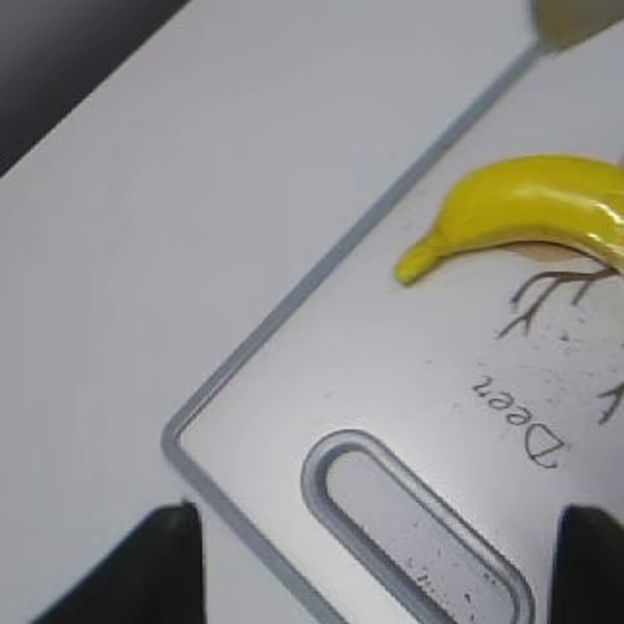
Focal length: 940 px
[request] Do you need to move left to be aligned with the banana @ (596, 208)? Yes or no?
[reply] No
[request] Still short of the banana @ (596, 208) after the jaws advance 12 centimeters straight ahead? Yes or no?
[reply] Yes
